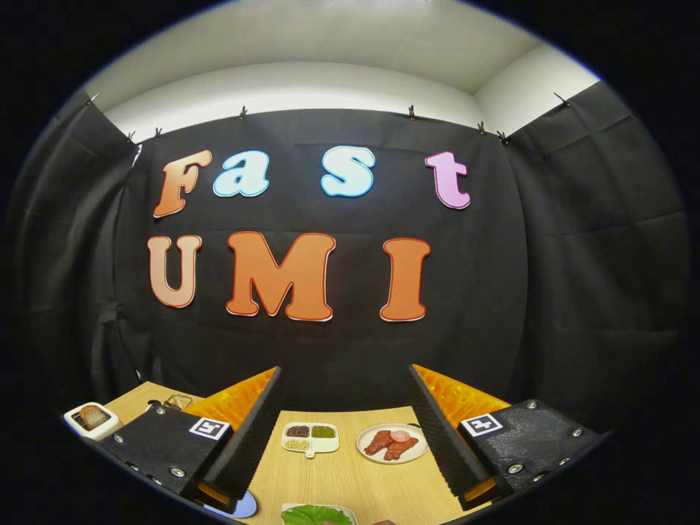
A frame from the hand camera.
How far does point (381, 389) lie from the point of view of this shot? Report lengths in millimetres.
I'd estimate 707 mm.
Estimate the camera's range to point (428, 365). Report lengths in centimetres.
About 71.3 cm.
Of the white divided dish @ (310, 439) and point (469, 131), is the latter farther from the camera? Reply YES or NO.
YES
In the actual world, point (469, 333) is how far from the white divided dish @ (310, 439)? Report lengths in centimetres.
Just about 63.5 cm.
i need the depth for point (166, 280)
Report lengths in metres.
Roughly 0.755 m from the viewpoint.
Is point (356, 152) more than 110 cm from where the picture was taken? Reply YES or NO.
NO
